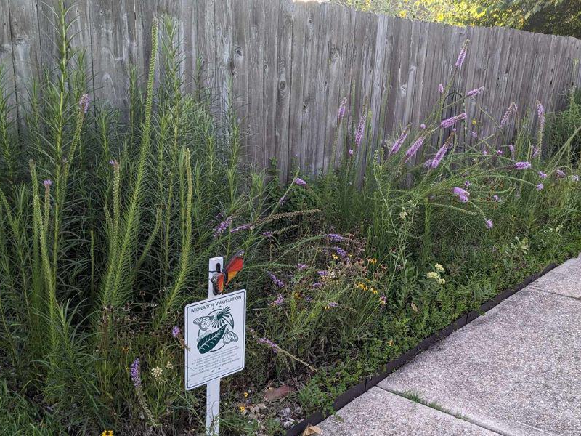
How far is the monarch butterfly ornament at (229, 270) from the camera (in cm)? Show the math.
Opposite edges: (243, 252), (212, 290)
True size ≈ 19.4 cm
Size in pixels = √((243 - 212)² + (290 - 252)²) = 49 px
Focal length ≈ 610 px
Distance from the camera = focal length · true size / size in pixels = 610 · 19.4 / 49 = 241.5 cm
